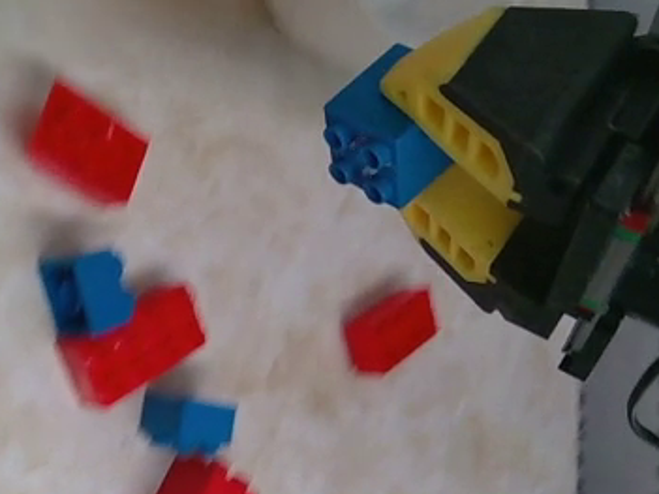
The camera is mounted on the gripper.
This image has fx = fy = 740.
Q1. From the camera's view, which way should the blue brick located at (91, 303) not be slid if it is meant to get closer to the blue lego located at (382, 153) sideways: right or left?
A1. left

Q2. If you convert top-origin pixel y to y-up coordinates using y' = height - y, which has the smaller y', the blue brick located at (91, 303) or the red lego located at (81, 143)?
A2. the blue brick

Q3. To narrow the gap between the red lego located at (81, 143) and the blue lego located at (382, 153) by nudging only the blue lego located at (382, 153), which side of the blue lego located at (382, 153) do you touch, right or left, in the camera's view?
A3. right

